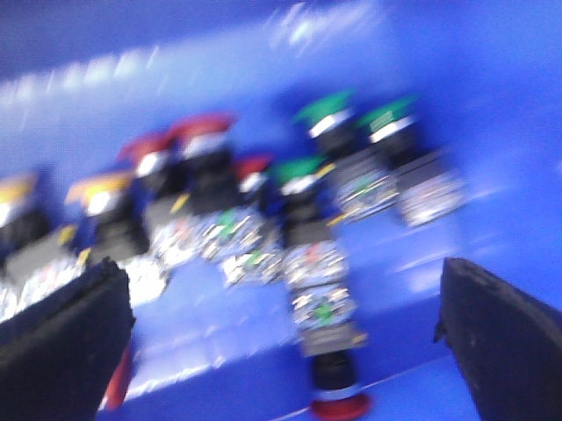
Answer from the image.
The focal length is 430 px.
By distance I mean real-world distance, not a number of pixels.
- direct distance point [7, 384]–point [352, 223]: 0.245 m
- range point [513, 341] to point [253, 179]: 0.174 m
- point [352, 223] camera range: 0.294 m
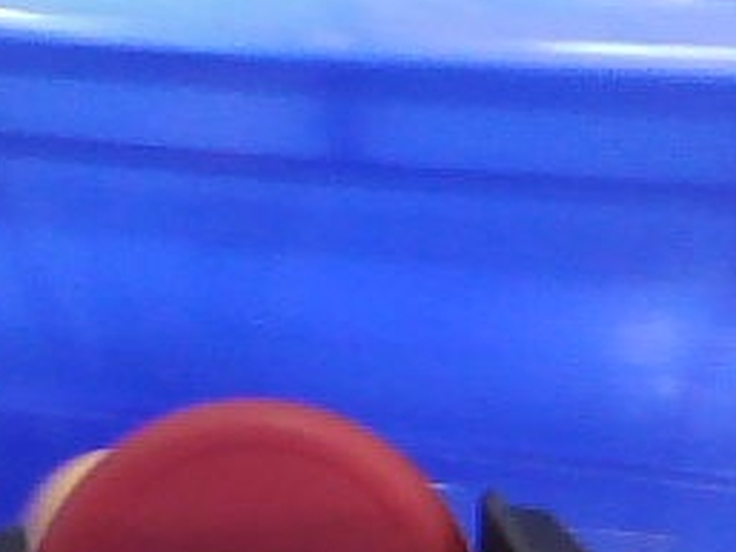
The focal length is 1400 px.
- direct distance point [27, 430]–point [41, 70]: 0.148 m
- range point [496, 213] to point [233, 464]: 0.135 m
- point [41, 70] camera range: 0.217 m
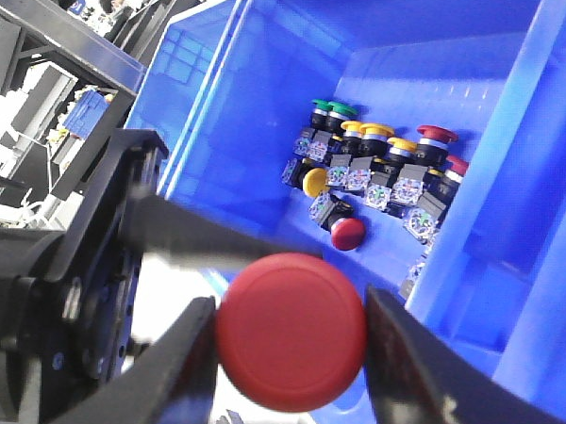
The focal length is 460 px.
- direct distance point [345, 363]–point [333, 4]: 0.453 m
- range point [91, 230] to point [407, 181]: 0.297 m
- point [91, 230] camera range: 0.154 m
